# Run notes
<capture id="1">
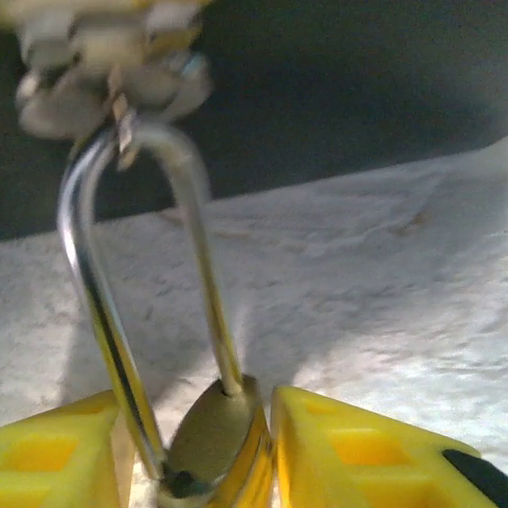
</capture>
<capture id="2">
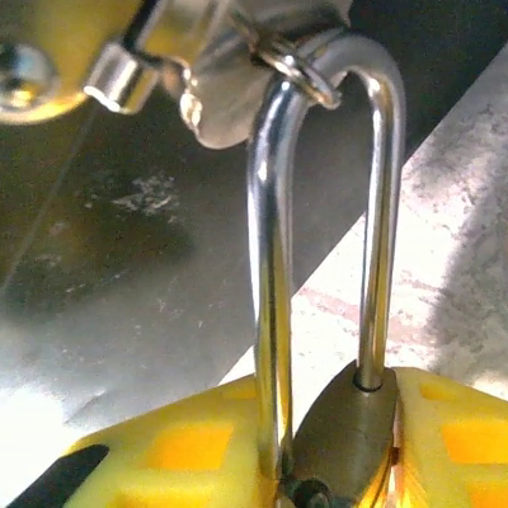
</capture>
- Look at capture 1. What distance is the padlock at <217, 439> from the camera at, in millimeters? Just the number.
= 76
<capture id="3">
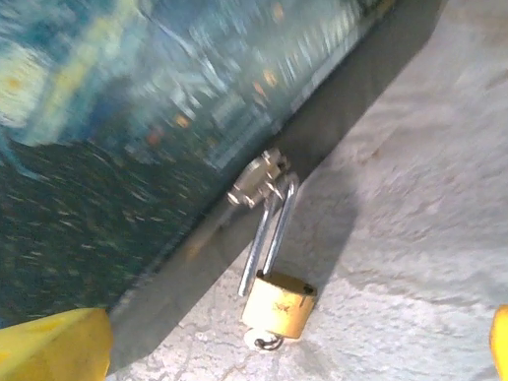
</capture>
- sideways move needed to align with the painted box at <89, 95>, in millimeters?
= left 72
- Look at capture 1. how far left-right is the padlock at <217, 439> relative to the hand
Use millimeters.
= right 3
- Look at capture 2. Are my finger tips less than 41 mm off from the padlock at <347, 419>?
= yes
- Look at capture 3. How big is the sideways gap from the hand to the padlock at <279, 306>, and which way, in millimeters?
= left 8
